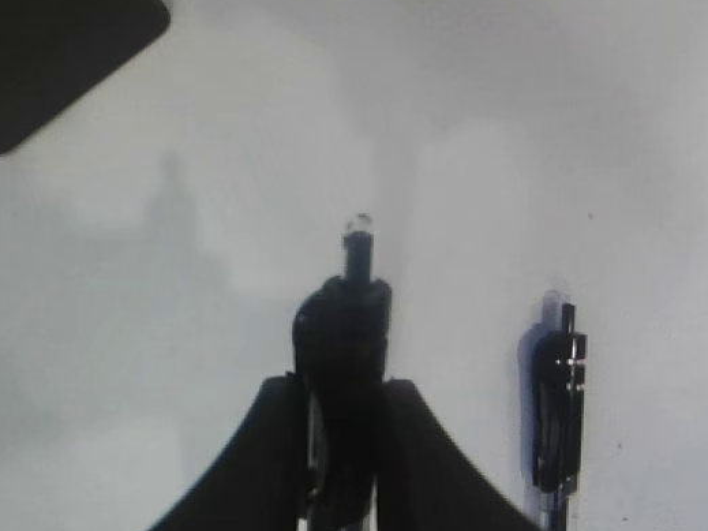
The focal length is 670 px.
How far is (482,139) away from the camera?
216 mm

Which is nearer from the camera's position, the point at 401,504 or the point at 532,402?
the point at 401,504

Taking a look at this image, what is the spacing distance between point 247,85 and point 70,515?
15.5 cm

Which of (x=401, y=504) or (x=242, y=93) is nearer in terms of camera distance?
(x=401, y=504)

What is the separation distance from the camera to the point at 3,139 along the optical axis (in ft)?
0.678

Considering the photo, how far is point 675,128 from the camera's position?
215 mm

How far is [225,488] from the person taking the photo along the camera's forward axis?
0.083 meters

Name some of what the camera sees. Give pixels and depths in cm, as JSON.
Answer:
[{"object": "pen", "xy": [354, 309], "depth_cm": 10.6}]

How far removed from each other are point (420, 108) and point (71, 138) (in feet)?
0.378

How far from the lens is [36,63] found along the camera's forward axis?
17.8 centimetres

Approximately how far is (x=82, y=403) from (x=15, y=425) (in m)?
0.024

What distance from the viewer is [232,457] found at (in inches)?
3.56

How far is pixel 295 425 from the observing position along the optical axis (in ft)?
0.331

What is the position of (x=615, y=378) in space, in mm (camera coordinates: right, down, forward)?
(83, 36, 219)

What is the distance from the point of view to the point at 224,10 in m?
0.215

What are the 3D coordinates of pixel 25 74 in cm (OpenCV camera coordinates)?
(-9.0, -5.2, 18.0)

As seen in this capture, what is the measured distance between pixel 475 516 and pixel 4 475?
20.1cm
